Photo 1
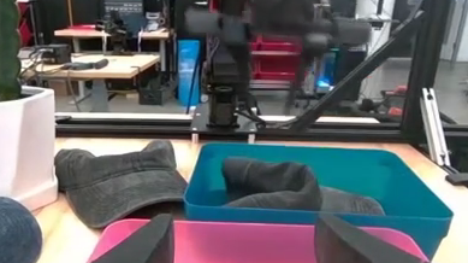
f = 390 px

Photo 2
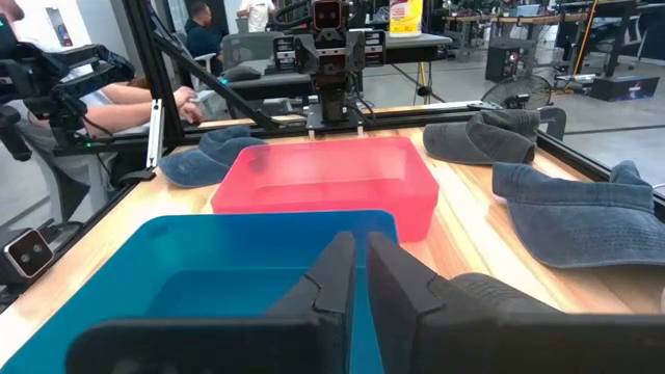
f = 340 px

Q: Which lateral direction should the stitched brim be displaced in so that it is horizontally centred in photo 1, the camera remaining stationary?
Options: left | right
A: right
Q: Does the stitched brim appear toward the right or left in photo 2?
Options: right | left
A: right
